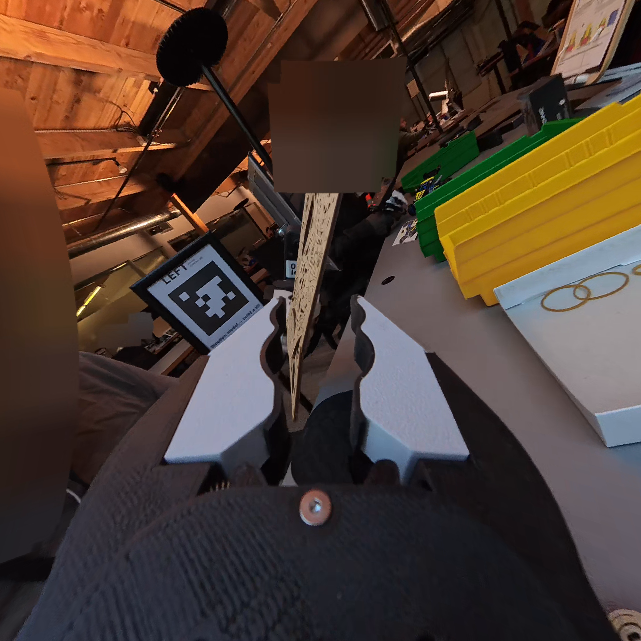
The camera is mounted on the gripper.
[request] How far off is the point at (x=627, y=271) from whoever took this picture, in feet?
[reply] 0.9
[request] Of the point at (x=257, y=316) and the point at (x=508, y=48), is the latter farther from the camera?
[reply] Yep.
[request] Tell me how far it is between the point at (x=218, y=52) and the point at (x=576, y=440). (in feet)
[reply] 6.9
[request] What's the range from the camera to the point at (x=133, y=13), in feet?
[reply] 8.8
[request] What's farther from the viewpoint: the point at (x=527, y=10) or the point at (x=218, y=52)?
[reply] point at (x=527, y=10)
